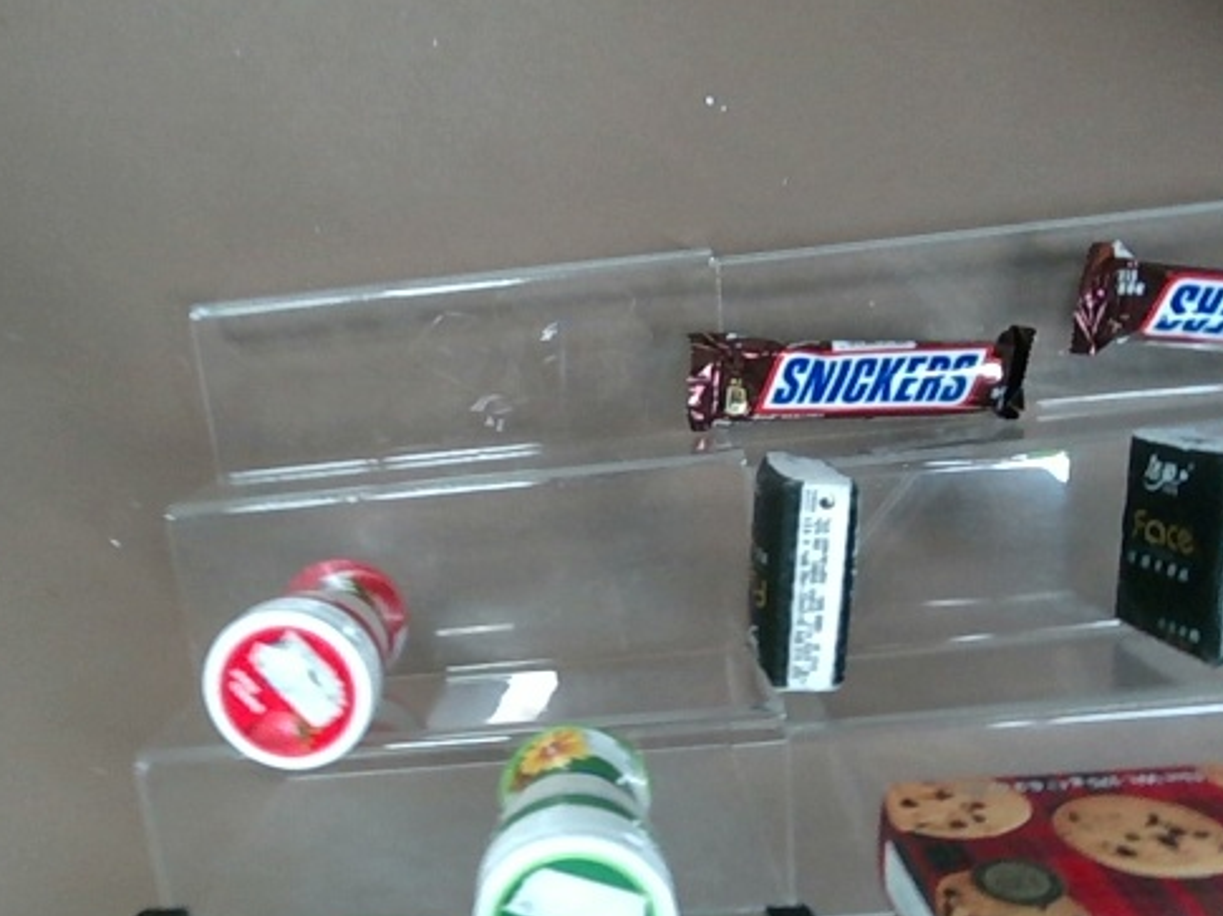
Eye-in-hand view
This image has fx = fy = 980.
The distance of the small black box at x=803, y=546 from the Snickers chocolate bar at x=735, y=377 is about 115 millimeters.
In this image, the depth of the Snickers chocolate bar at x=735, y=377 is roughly 413 millimeters.
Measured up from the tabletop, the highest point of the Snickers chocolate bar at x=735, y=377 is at 49 millimeters.
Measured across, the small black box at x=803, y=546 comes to 36 millimeters.
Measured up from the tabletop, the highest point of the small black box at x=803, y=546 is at 143 millimeters.
